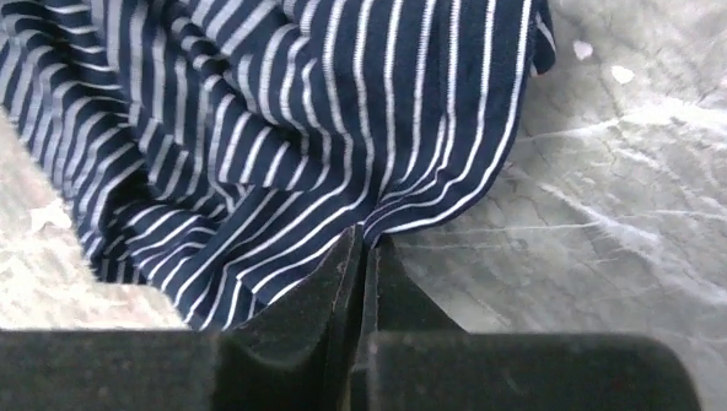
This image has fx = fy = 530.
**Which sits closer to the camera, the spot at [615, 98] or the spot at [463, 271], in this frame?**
The spot at [615, 98]

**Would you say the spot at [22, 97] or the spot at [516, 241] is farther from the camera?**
The spot at [22, 97]

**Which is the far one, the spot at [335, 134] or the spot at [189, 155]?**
The spot at [189, 155]

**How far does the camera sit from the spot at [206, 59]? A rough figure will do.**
15cm

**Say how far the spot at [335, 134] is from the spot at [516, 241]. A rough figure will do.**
6cm

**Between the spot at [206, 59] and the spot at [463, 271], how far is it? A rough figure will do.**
10cm

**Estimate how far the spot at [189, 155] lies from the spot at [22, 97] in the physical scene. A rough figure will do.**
7cm

